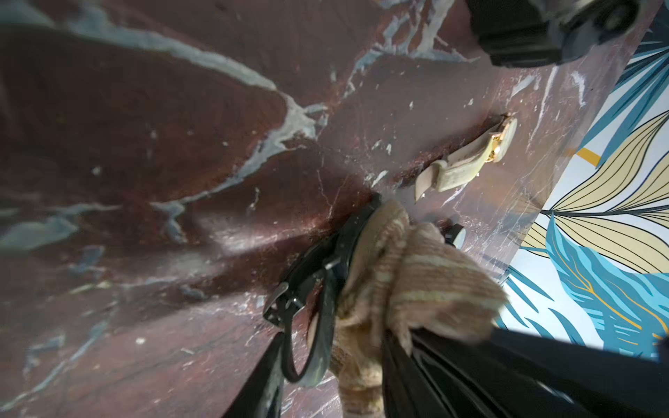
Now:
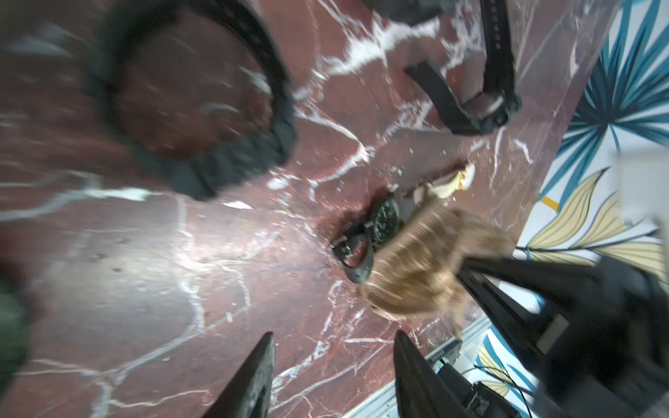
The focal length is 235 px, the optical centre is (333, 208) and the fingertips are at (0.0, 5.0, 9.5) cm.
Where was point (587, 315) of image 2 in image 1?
out of view
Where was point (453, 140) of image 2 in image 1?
[488, 77]
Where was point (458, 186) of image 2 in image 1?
[488, 158]
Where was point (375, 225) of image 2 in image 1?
[347, 257]
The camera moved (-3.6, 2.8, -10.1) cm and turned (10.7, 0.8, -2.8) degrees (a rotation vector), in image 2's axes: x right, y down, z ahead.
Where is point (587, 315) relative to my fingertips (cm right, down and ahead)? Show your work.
In image 1: out of view, so can't triangulate
Estimated depth ≈ 12.6 cm
Right of the camera ≈ 13.7 cm
Down from the camera ≈ 5.4 cm
Offset = (right, down, depth) − fingertips = (13.7, 5.4, 12.6) − (0.0, 5.0, 9.5) = (13.7, 0.4, 3.1) cm
Would closing now pinch that exact spot? no
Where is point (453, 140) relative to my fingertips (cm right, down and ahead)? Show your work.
In image 1: (488, 77)
Lens distortion: small
Corrected for the turn = (488, 77) rotated by (-10.7, -0.8, 2.8) degrees = (476, 137)
Shift in x = 476 − 453 = 23 px
Pixels from centre = 476 − 333 = 143 px
Depth = (focal length × move right − pixels from centre × move ahead) / shift = (235 × (-3.6) − 143 × (-10.1)) / 23 = (-846 − (-1444.3)) / 23 = 598.3 / 23 = 26.0 cm
Right of the camera ≈ 13.3 cm
Down from the camera ≈ -7.1 cm
Offset = (right, down, depth) − fingertips = (13.3, -7.1, 26.0) − (0.0, 5.0, 9.5) = (13.3, -12.1, 16.5) cm
Would closing now pinch that exact spot? no
